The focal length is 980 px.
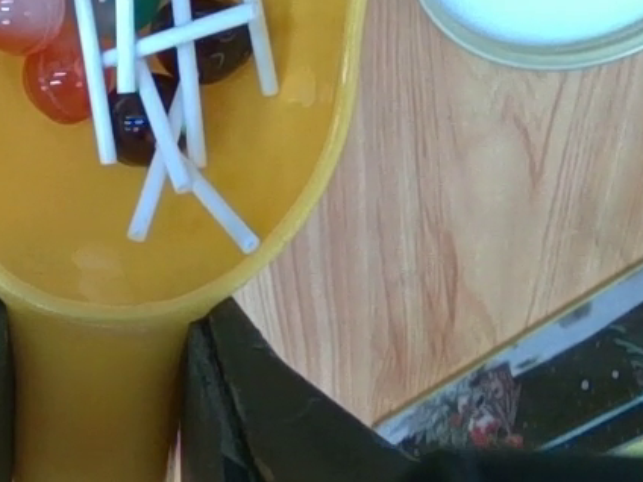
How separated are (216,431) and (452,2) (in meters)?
0.205

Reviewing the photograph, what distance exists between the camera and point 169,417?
0.413ft

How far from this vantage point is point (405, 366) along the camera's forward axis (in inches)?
14.69

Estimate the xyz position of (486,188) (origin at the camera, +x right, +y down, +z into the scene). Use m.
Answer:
(0.048, -0.017, 0.320)

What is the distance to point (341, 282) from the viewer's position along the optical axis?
34.2cm

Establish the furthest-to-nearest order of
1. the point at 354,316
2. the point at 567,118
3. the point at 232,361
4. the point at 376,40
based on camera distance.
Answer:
1. the point at 354,316
2. the point at 567,118
3. the point at 376,40
4. the point at 232,361

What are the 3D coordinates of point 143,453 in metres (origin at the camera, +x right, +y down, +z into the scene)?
(-0.023, 0.027, 0.126)

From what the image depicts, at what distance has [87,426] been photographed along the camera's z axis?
122mm

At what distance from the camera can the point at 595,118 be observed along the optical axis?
306 millimetres

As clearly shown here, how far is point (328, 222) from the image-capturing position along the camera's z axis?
1.060ft

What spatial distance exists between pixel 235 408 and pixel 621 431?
25.0cm

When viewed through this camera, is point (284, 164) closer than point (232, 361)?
No

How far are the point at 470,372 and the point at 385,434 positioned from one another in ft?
0.134

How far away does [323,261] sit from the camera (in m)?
0.335

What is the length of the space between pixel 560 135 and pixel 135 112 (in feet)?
0.673

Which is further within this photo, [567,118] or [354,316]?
[354,316]

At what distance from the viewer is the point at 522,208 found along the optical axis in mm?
327

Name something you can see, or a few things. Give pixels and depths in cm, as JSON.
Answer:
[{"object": "scoop", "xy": [102, 262], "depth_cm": 12.0}]
